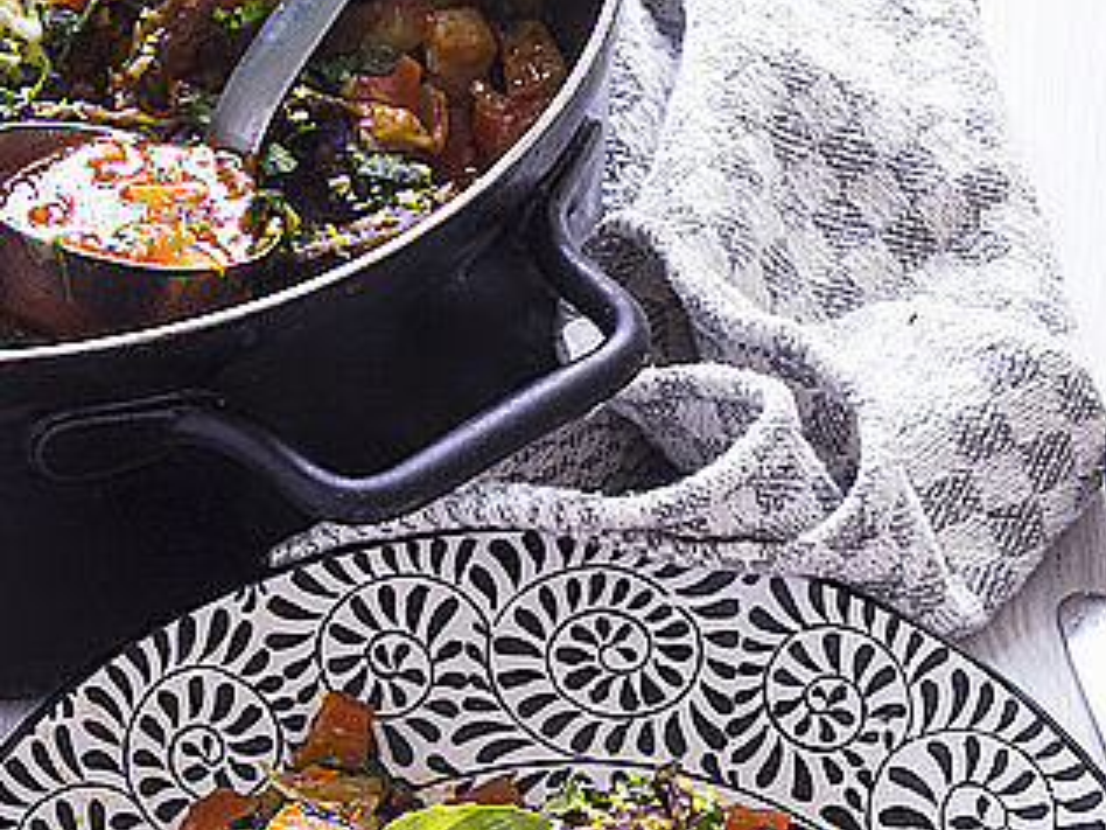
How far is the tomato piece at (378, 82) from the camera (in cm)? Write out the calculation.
Endpoints: (344, 86), (422, 86)
Actual size ≈ 2.2 cm
Apparent size = 422 - 344 = 78 px
Focal length ≈ 4560 px
Distance from the camera = focal length · actual size / apparent size = 4560 · 2.2 / 78 = 128.6 cm
